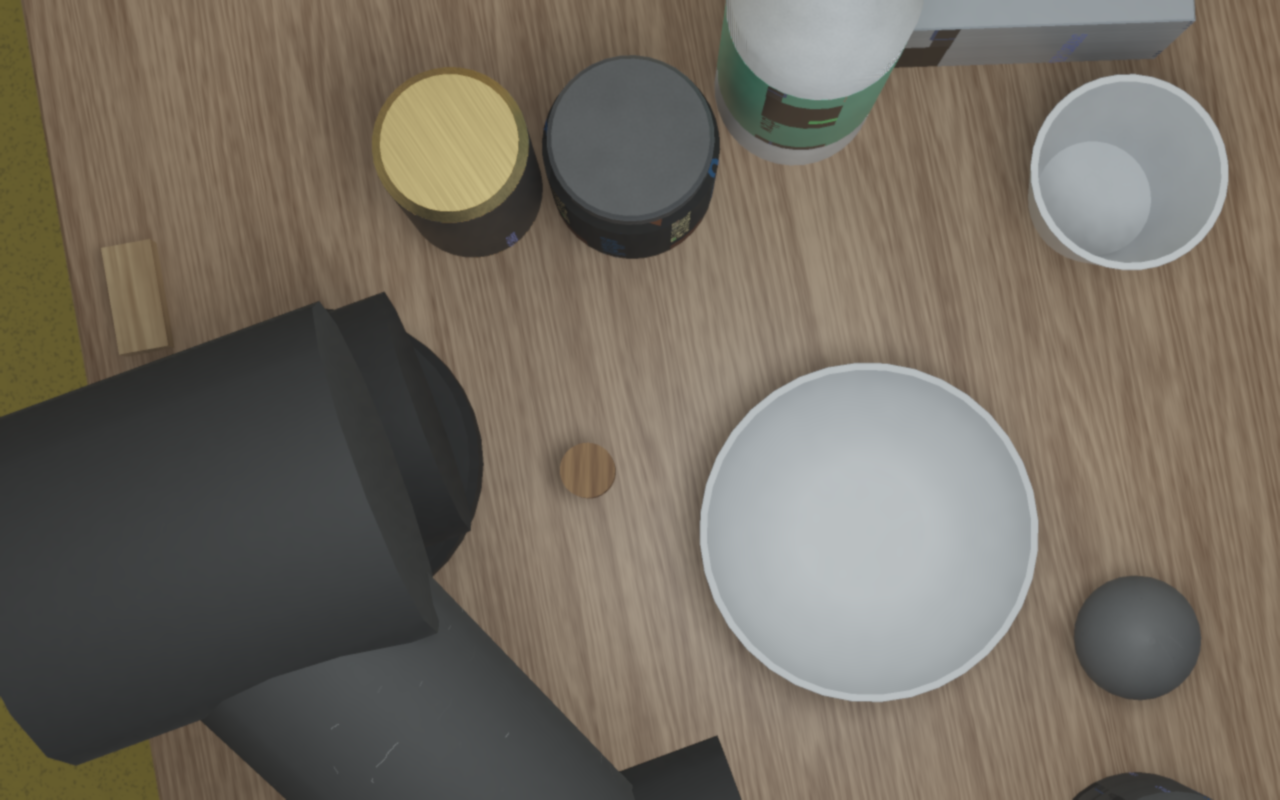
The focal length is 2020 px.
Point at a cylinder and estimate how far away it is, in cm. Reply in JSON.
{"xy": [587, 470], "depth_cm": 93.0}
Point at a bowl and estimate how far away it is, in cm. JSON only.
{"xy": [869, 532], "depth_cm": 95.4}
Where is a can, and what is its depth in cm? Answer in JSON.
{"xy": [459, 161], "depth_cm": 84.6}
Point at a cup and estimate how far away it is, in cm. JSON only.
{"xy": [1127, 174], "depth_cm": 96.3}
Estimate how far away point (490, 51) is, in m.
0.973
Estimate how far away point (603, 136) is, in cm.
86.1
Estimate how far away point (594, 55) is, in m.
0.972
